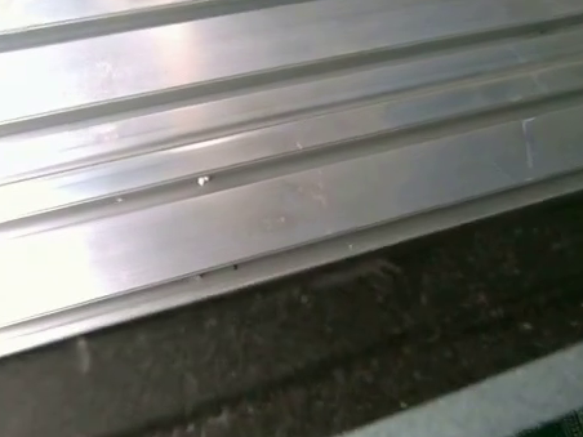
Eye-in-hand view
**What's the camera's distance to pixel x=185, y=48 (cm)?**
22.8

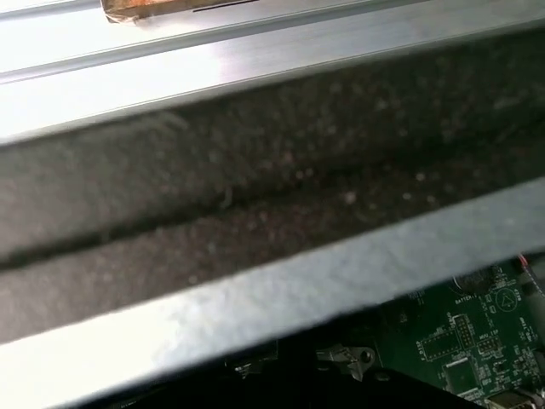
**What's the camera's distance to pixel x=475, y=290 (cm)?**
17.8

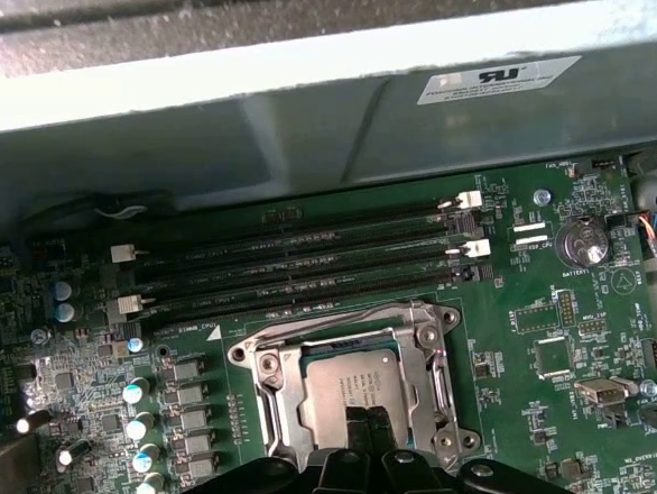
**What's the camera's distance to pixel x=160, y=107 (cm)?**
4.9

